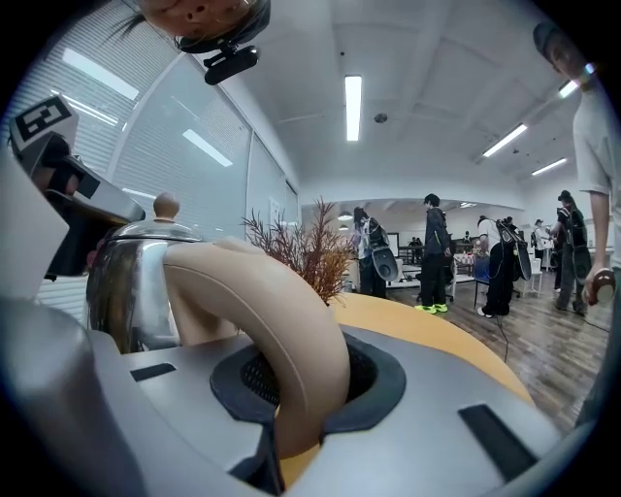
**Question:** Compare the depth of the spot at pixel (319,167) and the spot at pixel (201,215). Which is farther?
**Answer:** the spot at pixel (319,167)

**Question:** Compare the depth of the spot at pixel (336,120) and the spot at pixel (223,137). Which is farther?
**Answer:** the spot at pixel (336,120)

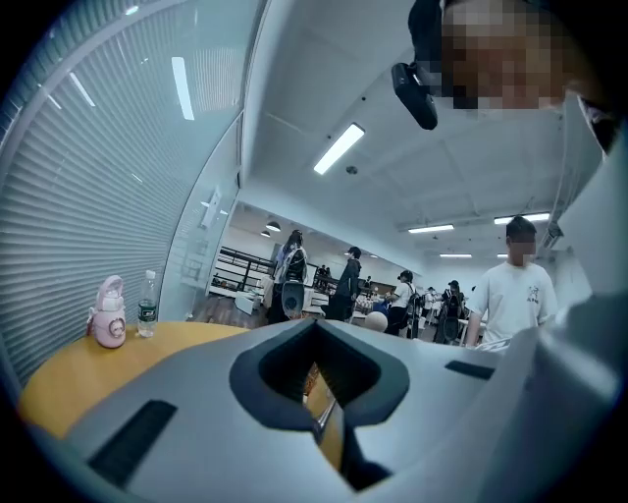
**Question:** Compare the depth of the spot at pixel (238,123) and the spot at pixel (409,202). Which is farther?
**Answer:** the spot at pixel (409,202)

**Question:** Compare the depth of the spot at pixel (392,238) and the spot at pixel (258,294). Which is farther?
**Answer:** the spot at pixel (392,238)

